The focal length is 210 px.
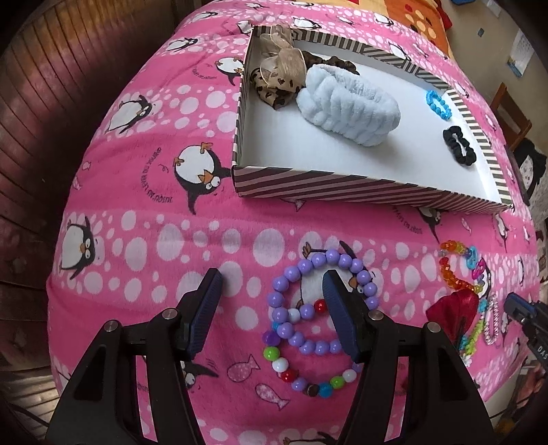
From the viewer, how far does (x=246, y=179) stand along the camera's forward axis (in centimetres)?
11.2

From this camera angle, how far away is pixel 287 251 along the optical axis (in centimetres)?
12.9

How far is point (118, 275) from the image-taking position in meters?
0.111

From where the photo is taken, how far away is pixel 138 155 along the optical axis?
0.140m

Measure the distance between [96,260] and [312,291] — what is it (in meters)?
0.151

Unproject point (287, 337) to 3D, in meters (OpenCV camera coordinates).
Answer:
(0.009, 0.063, 0.105)

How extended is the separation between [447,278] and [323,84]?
0.188 metres

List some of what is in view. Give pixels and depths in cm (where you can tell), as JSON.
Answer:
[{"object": "purple bead bracelet", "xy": [307, 311]}, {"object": "bed", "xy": [144, 219], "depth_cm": 12.5}, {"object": "striped box", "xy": [342, 187], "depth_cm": 11.8}]

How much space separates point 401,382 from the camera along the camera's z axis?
0.104m

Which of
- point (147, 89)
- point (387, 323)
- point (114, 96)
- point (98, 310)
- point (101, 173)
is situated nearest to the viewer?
point (387, 323)

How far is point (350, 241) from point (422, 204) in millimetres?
75

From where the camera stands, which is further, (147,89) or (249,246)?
(147,89)

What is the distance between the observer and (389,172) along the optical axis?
157 mm

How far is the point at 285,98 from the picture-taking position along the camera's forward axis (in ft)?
0.526

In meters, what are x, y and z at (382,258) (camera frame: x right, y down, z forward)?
(0.079, 0.024, 0.133)

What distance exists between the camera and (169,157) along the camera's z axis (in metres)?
0.143

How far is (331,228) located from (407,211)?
75mm
